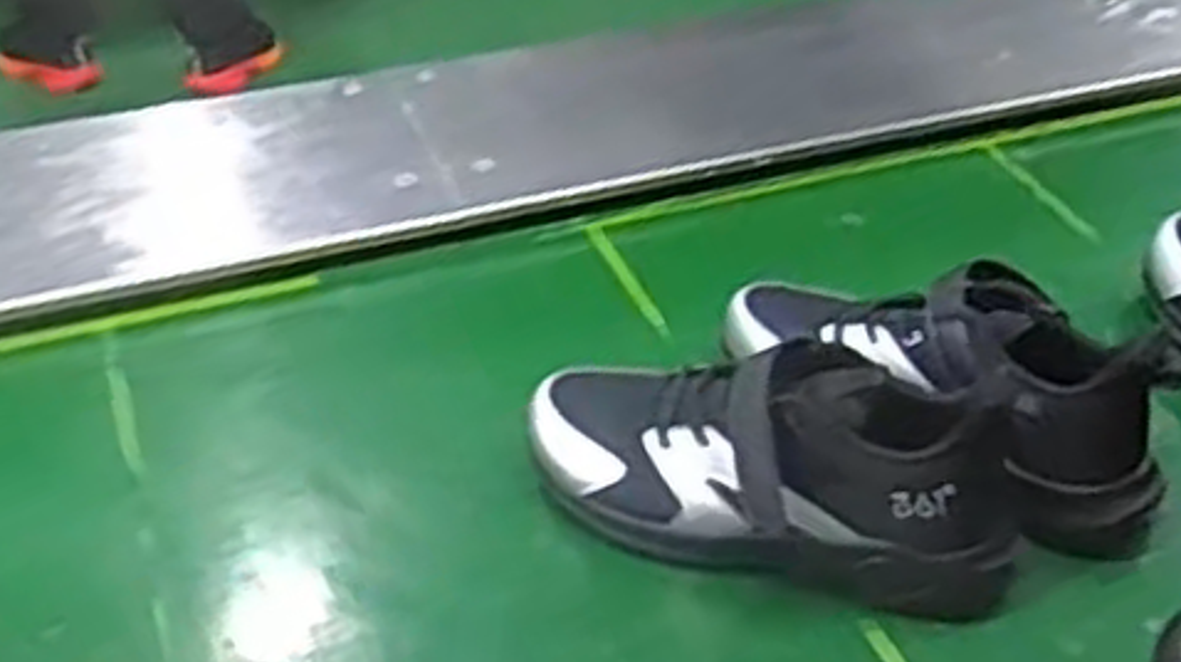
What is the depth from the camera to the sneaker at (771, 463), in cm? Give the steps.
Edge pixels: (526, 411), (1018, 522)
True size across the view ~ 26.8 cm
Apparent size = sqrt((1018 - 526)**2 + (522 - 411)**2) = 504 px
Focal length ~ 1550 px
Distance from the camera = focal length * true size / apparent size = 1550 * 26.8 / 504 = 82.4 cm
